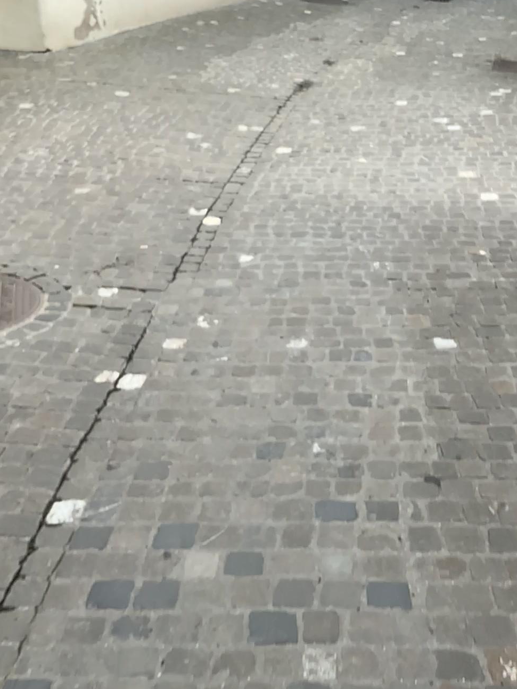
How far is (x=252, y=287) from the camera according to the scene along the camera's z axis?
3867mm

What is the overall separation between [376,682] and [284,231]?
295cm

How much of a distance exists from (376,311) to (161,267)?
1101 mm

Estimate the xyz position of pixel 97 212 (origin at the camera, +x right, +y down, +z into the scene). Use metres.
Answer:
(-0.90, -0.74, 4.77)

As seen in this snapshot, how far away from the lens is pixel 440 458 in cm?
259

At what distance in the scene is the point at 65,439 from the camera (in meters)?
2.75

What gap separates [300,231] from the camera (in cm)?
446

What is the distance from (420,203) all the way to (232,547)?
3.03 metres

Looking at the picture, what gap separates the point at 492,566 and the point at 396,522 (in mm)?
286

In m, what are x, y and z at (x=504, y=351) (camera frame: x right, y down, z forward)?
(0.94, 0.03, 3.23)

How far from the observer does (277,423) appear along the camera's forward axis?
2.82 meters

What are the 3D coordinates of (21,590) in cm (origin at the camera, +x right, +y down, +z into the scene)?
(-58, 60, 213)

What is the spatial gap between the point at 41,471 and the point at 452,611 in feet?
4.16

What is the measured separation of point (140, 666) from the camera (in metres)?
1.90

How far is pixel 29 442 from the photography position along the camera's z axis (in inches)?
107

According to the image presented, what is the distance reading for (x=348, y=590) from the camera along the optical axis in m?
2.08

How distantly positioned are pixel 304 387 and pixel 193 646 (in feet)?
4.11

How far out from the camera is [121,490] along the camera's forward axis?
98.7 inches
